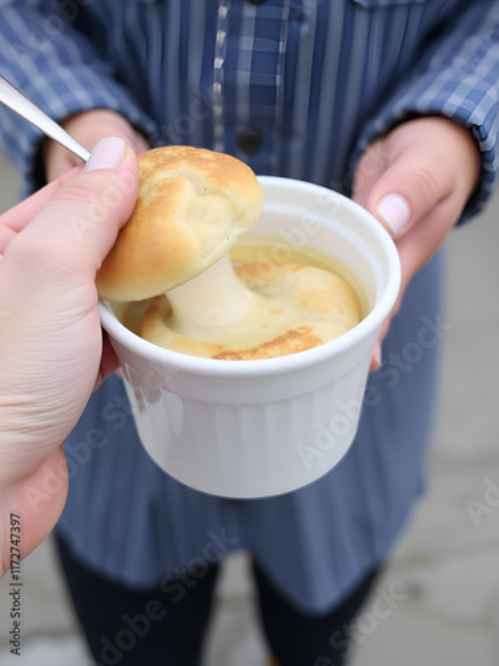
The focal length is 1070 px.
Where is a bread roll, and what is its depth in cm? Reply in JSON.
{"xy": [266, 316], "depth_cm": 34.0}
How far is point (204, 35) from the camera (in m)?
0.393
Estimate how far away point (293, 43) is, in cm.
38.7
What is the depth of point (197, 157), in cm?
32.3
